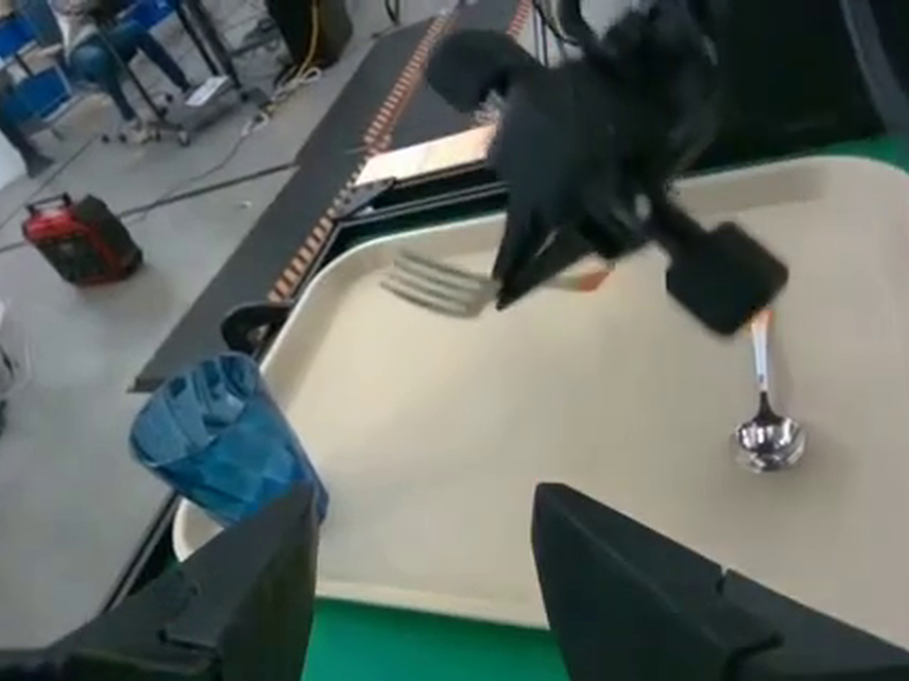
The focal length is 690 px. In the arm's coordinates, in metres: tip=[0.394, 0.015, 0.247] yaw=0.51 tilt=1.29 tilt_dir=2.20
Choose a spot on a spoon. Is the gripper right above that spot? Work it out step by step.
Spoon: pixel (769, 437)
Where the gripper would land: below the image
Offset right in the image ≈ 0.122 m
Offset up in the image ≈ 0.188 m
Image right, in the arm's axes = (cos(yaw), sin(yaw)) = (cos(0.51), sin(0.51)) = (0.873, 0.488)
Image up, in the arm's axes = (-sin(yaw), cos(yaw)) = (-0.488, 0.873)
Move = offset right × image right + offset up × image up = 0.122 × (0.873, 0.488) + 0.188 × (-0.488, 0.873) = (0.015, 0.224) m
Target = tip + move = (0.394, 0.015) + (0.015, 0.224) = (0.409, 0.239) m
Length of the move = √(0.015² + 0.224²) = 0.225 m
Lined up (within 0.02 m)? 0.225 ≥ 0.02, so no
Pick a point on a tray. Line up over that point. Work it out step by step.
Tray: pixel (580, 390)
Where the gripper would land: below the image
Offset right in the image ≈ 0.044 m
Offset up in the image ≈ 0.273 m
Image right, in the arm's axes = (cos(yaw), sin(yaw)) = (cos(0.51), sin(0.51)) = (0.873, 0.488)
Image up, in the arm's axes = (-sin(yaw), cos(yaw)) = (-0.488, 0.873)
Move = offset right × image right + offset up × image up = 0.044 × (0.873, 0.488) + 0.273 × (-0.488, 0.873) = (-0.095, 0.260) m
Target = tip + move = (0.394, 0.015) + (-0.095, 0.260) = (0.299, 0.275) m
Length of the move = √((-0.095)² + 0.260²) = 0.277 m
Lined up already (within 0.02 m)? 0.277 ≥ 0.02, so no
